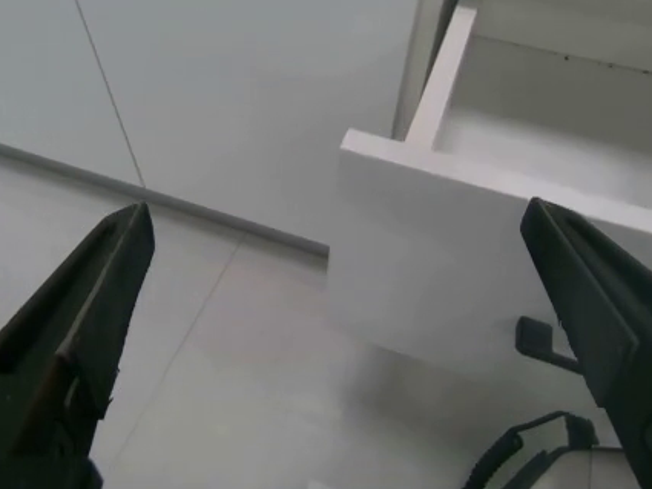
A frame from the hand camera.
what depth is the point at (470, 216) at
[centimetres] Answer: 28.6 cm.
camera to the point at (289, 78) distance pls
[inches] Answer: Its depth is about 22.1 in.
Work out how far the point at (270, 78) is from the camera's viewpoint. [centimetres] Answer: Roughly 57.0 cm.
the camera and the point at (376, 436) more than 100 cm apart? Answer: no
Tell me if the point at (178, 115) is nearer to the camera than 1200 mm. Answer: yes
